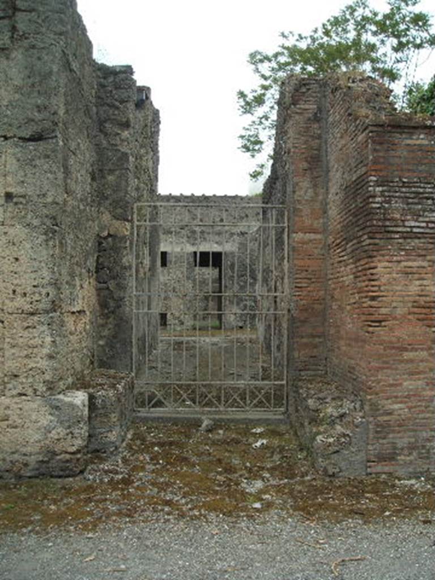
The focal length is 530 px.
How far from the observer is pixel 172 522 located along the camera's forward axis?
3.68 metres

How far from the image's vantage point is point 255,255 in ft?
53.6

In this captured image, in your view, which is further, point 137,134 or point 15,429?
point 137,134

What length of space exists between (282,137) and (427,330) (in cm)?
352

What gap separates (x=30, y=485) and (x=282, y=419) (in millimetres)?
2951

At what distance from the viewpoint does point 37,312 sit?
4430mm

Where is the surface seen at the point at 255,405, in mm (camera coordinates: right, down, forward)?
(479, 1474, 6777)

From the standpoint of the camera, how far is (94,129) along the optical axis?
5977mm

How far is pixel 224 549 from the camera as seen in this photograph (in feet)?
10.8

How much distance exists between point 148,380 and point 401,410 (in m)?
3.09

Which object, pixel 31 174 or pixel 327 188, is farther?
pixel 327 188

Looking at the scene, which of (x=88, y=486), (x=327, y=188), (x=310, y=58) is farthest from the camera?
(x=310, y=58)

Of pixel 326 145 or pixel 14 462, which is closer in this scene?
pixel 14 462

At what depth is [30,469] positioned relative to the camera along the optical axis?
4387 millimetres

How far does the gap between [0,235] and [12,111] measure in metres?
1.05

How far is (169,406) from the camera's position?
6.53 metres

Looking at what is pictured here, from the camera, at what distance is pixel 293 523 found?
144 inches

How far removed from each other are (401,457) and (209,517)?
70.7 inches

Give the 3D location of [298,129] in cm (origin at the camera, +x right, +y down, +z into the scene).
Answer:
(94, -185, 616)

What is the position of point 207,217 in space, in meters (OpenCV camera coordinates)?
(-0.31, -2.31, 16.92)

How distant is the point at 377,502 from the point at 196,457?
175 cm

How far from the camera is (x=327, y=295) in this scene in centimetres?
604

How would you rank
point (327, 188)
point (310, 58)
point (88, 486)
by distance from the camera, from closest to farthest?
point (88, 486) < point (327, 188) < point (310, 58)
